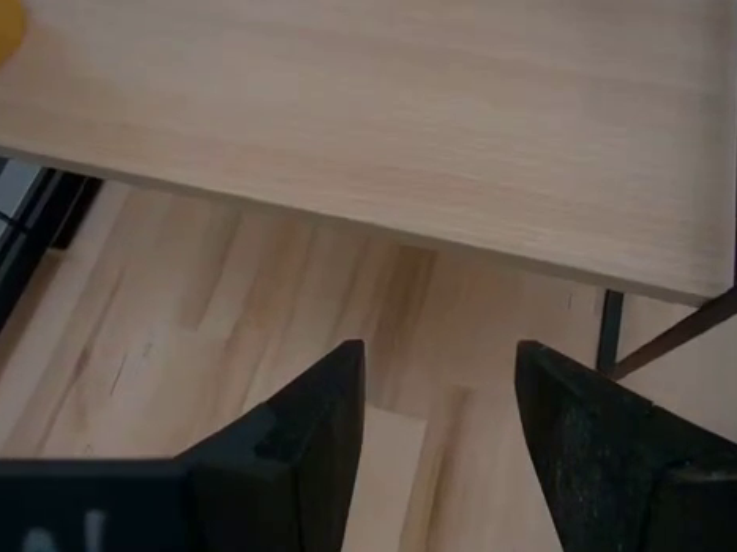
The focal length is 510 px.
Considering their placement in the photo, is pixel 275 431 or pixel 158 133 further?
pixel 158 133

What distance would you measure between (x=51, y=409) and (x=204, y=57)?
0.25 metres

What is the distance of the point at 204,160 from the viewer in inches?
8.65

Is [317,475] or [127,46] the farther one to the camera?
[127,46]

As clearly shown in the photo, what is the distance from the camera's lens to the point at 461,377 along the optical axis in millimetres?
319

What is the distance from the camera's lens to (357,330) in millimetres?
337

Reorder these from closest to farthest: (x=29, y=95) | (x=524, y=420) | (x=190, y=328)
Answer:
(x=524, y=420), (x=29, y=95), (x=190, y=328)

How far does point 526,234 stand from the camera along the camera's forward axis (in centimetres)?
19.1

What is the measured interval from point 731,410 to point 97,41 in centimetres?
40.3

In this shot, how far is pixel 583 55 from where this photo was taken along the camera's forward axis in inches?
8.66

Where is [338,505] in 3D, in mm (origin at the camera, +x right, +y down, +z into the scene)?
(-4, 35, 78)

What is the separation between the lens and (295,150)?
217mm

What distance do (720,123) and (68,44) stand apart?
29.7 centimetres

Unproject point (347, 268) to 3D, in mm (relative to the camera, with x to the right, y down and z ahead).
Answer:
(-14, -5, 354)

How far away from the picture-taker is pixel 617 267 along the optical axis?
0.18 m

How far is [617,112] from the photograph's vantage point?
0.680ft

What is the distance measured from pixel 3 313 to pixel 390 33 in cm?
31.8
